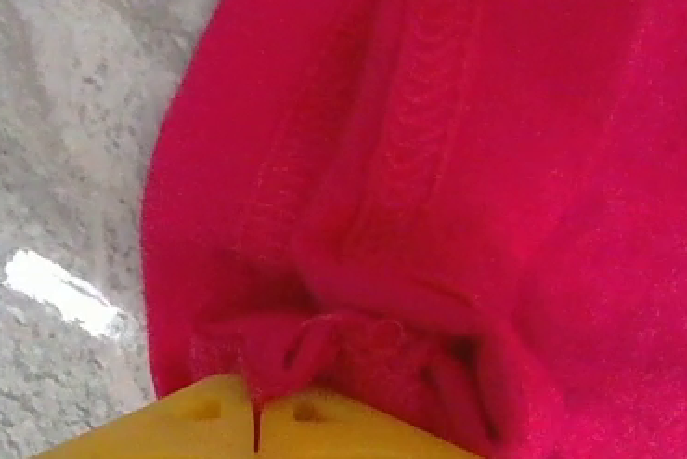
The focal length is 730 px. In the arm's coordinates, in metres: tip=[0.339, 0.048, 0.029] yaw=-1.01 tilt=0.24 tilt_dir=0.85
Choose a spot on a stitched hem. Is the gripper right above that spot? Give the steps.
Stitched hem: pixel (440, 67)
Spot straight below the gripper: (259, 377)
Offset right in the picture: about 0.021 m
Offset up in the picture: about 0.045 m
Picture right, in the arm's axes = (cos(yaw), sin(yaw)) = (cos(-1.01), sin(-1.01)) = (0.532, -0.847)
Picture up, in the arm's axes = (-sin(yaw), cos(yaw)) = (0.847, 0.532)
Move = offset right * picture right + offset up * picture up = 0.021 * (0.532, -0.847) + 0.045 * (0.847, 0.532) = (0.049, 0.006) m
Target = tip + move = (0.339, 0.048) + (0.049, 0.006) = (0.388, 0.054) m
Length of the move = sqrt(0.049^2 + 0.006^2) = 0.049 m
Lined up (within 0.02 m)? 0.049 >= 0.02, so no
